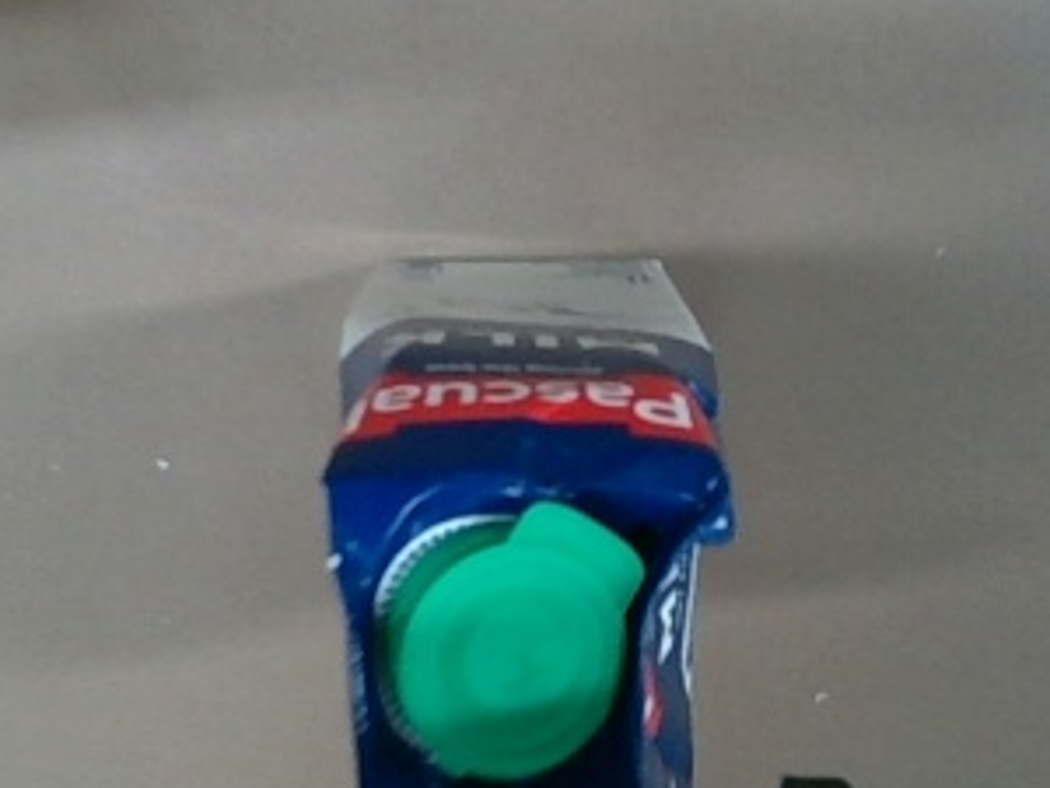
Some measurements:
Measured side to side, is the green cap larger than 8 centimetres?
no
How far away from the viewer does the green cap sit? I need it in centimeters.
16.5
